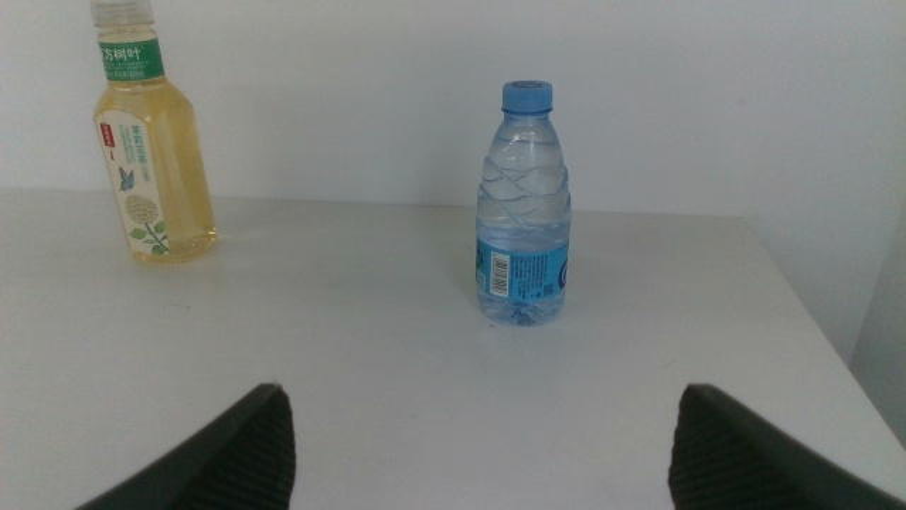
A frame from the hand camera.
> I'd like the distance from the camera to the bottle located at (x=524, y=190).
40.8 cm.
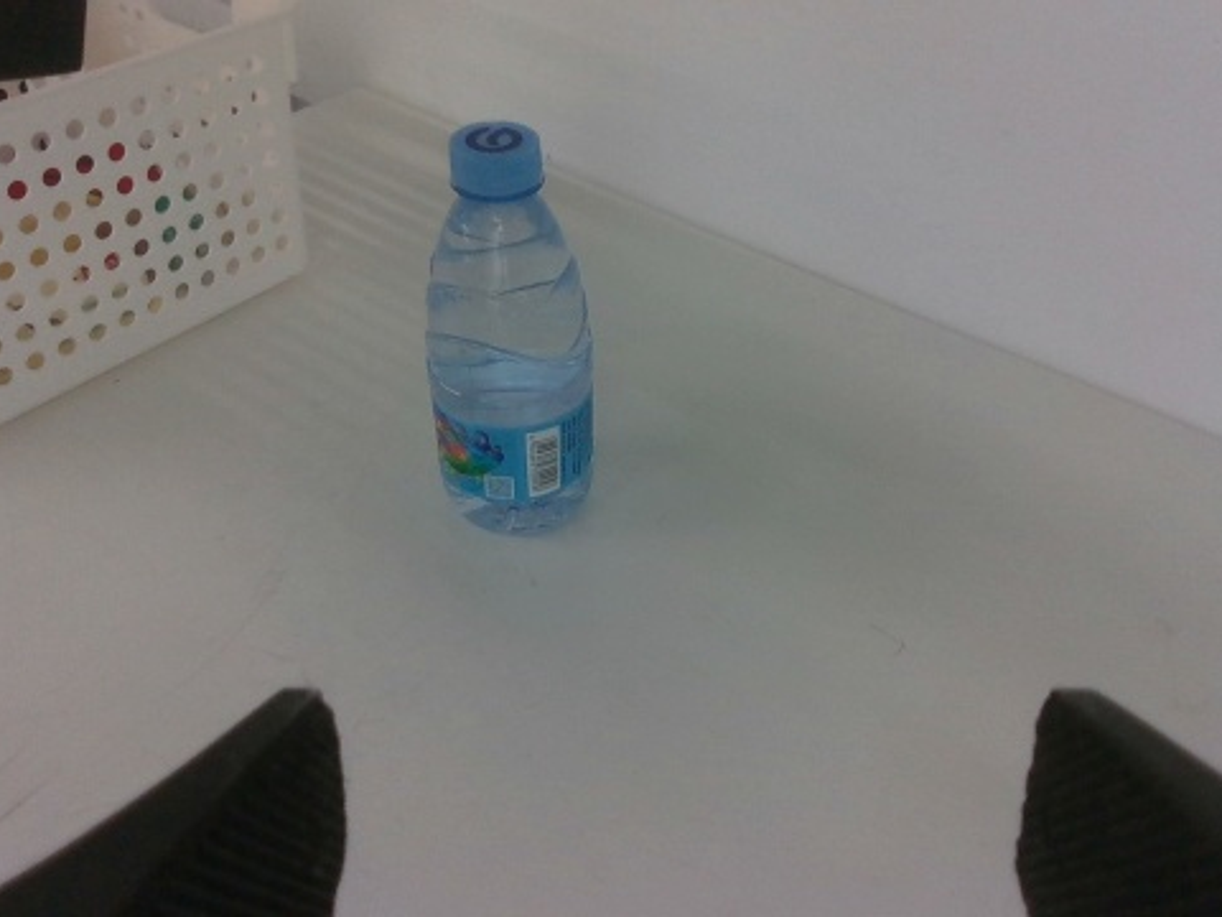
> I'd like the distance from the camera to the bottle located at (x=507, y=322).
41.1 cm.
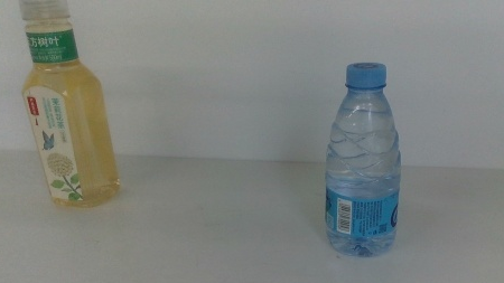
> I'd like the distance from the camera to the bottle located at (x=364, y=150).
40.7 cm.
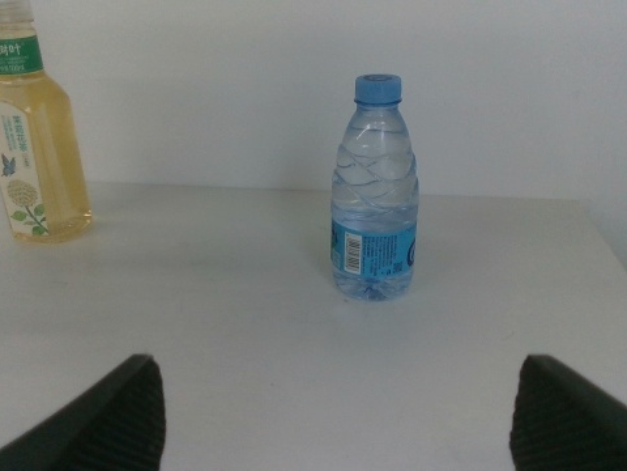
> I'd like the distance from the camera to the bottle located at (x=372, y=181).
40.9 cm.
